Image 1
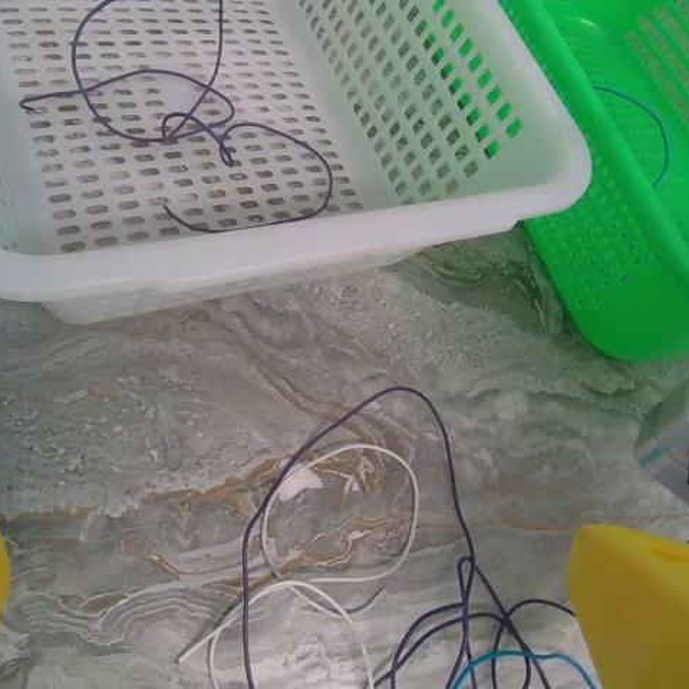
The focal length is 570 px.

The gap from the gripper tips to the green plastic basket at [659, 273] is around 25.7 centimetres.
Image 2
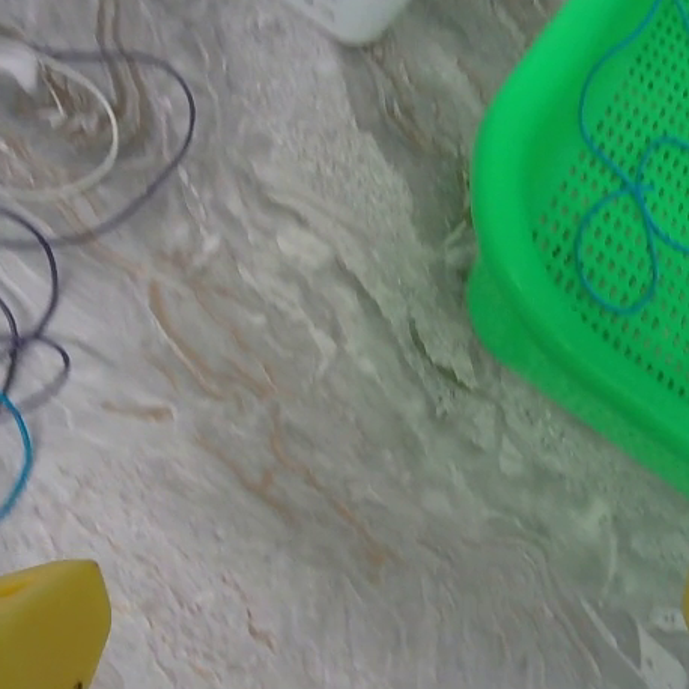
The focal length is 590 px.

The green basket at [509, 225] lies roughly 10.2 centimetres from the fingertips.
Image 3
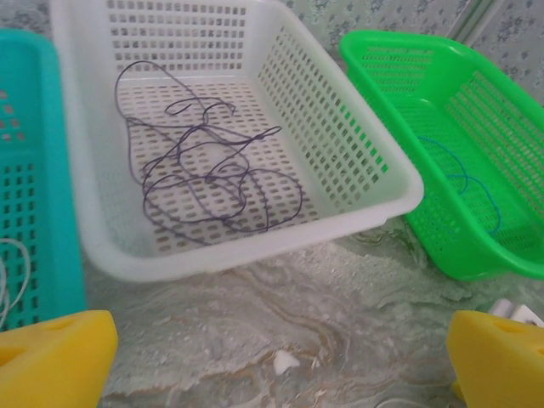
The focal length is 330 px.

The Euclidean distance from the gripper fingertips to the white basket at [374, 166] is 25.4 centimetres.
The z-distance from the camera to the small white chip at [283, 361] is 27.5 centimetres.
